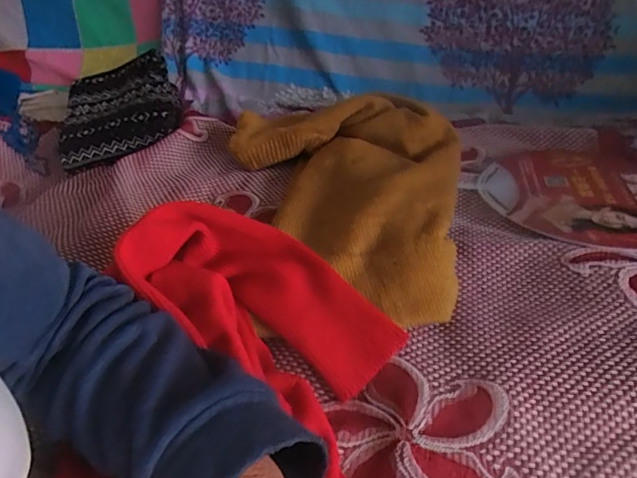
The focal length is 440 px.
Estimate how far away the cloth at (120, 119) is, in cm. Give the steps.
Endpoints: (58, 144), (179, 93)
True size ≈ 21.7 cm
Size in pixels = √((179 − 58)² + (144 − 93)²) = 131 px
Distance = focal length × true size ÷ size in pixels = 440 × 21.7 ÷ 131 = 72.9 cm
